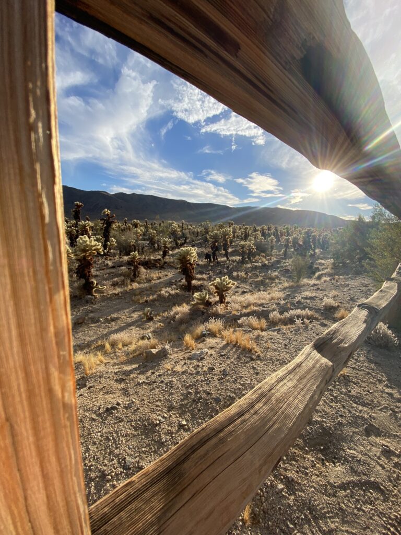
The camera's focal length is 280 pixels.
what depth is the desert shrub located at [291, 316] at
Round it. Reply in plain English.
Depth: 470 cm.
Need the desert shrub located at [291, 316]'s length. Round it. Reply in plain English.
Probably 80 cm.
